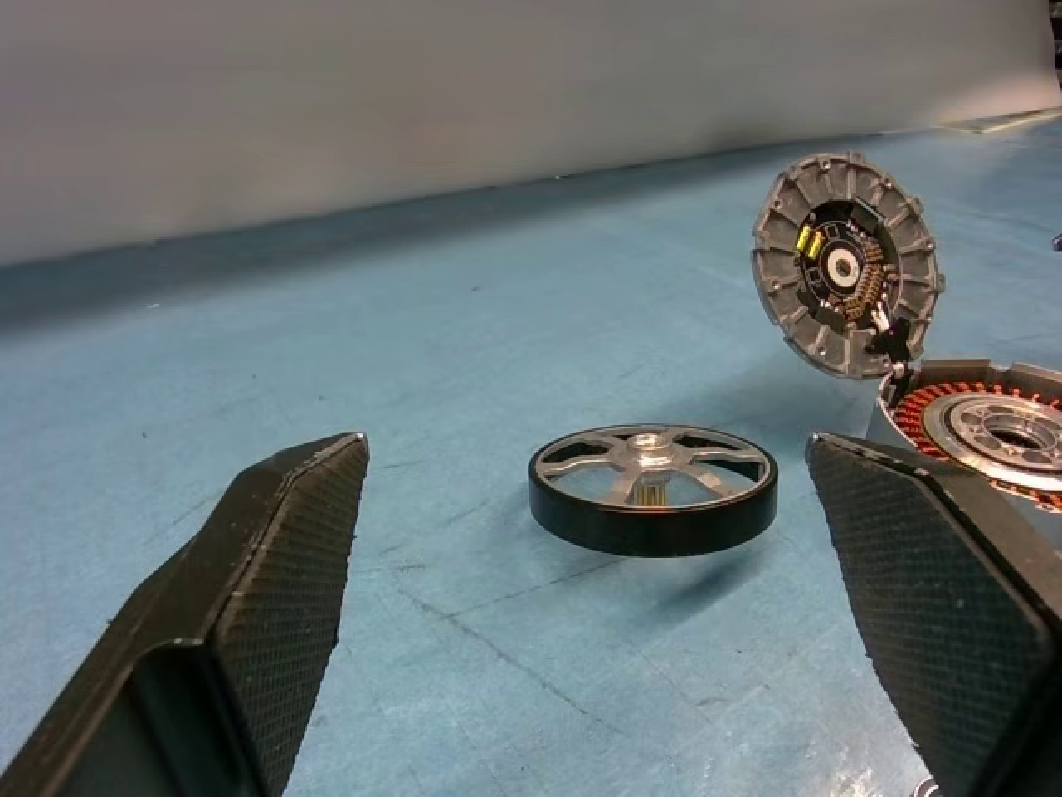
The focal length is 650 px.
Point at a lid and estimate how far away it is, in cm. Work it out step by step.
Pixel: (847, 248)
Endpoints: (809, 156), (881, 374)
Span in the image = sqrt((881 - 809)**2 + (374 - 156)**2) = 230 px
True span ~ 9.0 cm
Depth = focal length * true span / span in the image = 650 * 9.0 / 230 = 25.4 cm
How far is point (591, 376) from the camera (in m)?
0.32
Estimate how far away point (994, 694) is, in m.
0.06
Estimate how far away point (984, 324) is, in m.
0.35
